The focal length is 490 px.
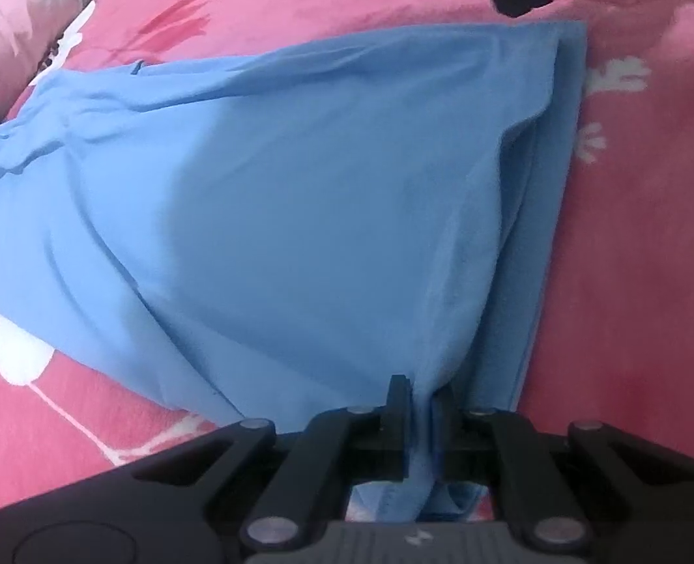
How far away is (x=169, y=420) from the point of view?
0.251 meters

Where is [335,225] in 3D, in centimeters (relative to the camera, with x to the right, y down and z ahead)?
(-0.6, -2.7, 24.0)

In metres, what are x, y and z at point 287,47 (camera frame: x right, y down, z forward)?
(-0.045, -0.159, 0.309)

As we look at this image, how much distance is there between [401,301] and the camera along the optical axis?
0.210m

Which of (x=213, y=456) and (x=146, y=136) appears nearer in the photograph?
(x=213, y=456)

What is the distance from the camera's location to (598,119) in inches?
7.71

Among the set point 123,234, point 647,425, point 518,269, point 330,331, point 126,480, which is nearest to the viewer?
point 126,480

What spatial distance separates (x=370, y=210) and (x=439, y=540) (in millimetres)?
189

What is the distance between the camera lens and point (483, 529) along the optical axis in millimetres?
60

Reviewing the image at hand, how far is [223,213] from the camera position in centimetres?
27.8

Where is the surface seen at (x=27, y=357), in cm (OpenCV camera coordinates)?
(-26.4, 6.1, 33.6)

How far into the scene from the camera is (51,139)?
42.1cm

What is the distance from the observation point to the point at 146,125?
1.158ft

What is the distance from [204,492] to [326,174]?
8.08 inches

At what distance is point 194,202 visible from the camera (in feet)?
0.962

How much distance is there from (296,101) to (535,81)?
0.143 meters

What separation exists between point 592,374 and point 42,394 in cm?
35.7

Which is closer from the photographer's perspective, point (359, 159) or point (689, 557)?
point (689, 557)

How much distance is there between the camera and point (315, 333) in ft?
0.730

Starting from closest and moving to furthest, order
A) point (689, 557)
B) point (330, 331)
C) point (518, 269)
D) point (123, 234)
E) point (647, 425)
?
point (689, 557)
point (647, 425)
point (518, 269)
point (330, 331)
point (123, 234)

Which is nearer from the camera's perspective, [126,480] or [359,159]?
[126,480]

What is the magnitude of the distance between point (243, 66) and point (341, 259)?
18.7cm

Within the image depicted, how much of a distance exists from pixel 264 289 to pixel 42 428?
21.9 cm
